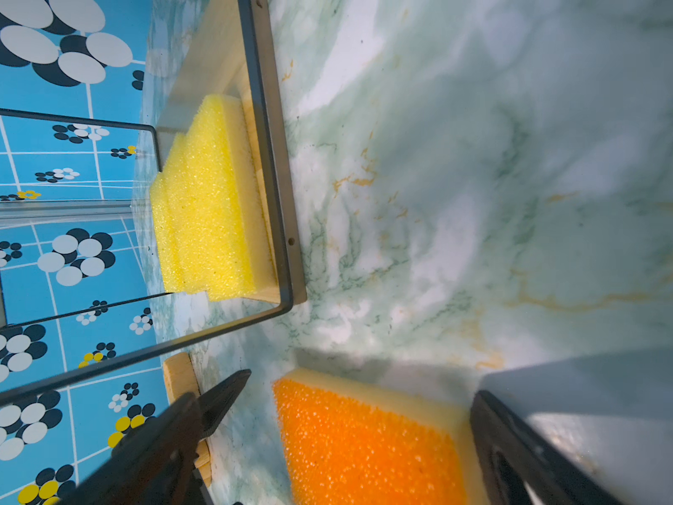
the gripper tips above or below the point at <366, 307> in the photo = below
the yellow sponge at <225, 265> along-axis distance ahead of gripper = 9.0cm
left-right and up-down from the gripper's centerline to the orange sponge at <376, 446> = right 1.7cm / down 2.8cm
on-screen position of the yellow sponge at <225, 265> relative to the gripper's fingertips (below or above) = above
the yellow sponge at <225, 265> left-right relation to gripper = left
